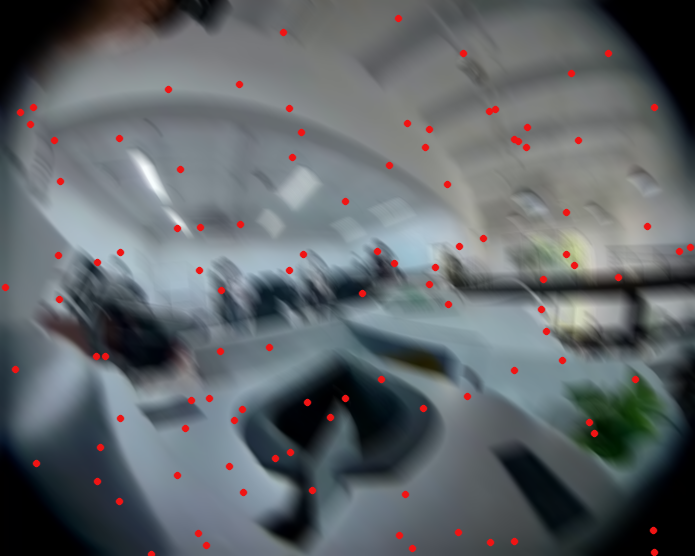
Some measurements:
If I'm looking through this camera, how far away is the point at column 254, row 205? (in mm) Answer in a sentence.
The point at column 254, row 205 appears at a camera distance of 4577 mm.
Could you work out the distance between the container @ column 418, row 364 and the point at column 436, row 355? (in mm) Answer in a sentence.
In the real scene, the container @ column 418, row 364 and the point at column 436, row 355 are separated by 56 mm, point to point.
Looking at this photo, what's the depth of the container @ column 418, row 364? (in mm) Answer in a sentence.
In this image, the depth of the container @ column 418, row 364 is roughly 414 mm.
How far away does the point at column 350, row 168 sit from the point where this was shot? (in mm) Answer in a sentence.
Seen from the camera, the point at column 350, row 168 lies at a depth of 3745 mm.
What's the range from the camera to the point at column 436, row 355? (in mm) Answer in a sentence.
The point at column 436, row 355 is at a depth of 392 mm.
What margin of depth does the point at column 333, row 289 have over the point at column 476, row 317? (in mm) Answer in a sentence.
Taking the point at column 476, row 317 as the reference, the point at column 333, row 289 is farther away by 1000 mm.
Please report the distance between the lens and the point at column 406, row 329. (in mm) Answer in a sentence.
Judging by eye, the point at column 406, row 329 is 274 mm from the camera.
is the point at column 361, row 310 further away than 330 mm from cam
yes
